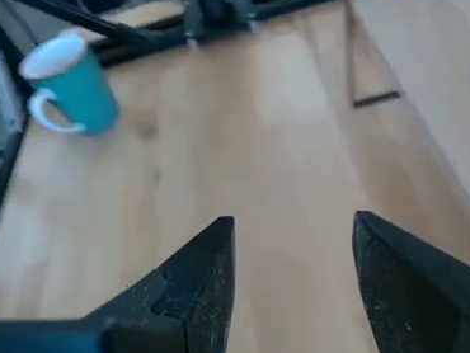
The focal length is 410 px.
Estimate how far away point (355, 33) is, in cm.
61.0
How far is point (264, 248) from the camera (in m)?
0.425
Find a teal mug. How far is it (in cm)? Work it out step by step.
Position in the image: (60, 67)
Endpoints: (46, 42), (83, 132)
Size in the image = √((83 - 46)² + (132 - 42)²) = 97 px
True size ≈ 13.5 cm
Depth = focal length · true size / size in the image = 410 · 13.5 / 97 = 57.1 cm
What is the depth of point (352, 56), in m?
0.579
